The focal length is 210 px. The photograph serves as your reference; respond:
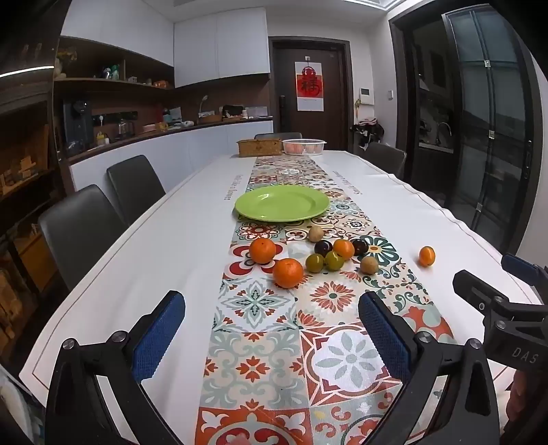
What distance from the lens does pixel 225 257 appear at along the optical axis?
0.341 metres

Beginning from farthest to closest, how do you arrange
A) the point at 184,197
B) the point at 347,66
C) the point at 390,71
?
the point at 347,66
the point at 390,71
the point at 184,197

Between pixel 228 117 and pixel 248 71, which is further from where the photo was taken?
pixel 228 117

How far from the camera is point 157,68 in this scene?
1406 mm

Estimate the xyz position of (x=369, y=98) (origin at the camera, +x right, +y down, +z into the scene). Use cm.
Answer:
(118.0, -163.0, 197.4)

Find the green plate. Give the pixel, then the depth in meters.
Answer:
(282, 203), 0.518 meters

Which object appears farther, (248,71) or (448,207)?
(248,71)

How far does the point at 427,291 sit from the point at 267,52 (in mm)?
2299

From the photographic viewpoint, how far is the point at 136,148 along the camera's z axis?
1.089 metres

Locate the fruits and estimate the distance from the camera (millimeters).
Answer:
(315,255), 295 millimeters

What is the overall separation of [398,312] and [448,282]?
12.6 centimetres

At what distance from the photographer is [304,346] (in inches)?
7.70

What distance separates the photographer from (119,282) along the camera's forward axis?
28.6cm

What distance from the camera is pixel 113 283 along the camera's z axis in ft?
0.932

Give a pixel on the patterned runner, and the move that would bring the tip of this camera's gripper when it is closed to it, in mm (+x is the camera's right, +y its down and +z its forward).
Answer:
(260, 342), offset (-11, 83, 73)

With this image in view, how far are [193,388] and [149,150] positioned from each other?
1.534 metres

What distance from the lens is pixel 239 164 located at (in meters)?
1.008

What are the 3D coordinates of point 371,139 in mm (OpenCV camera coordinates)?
(1115, -1035, 1995)

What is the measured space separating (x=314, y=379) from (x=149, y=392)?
0.548 ft

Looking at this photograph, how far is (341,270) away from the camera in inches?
11.65
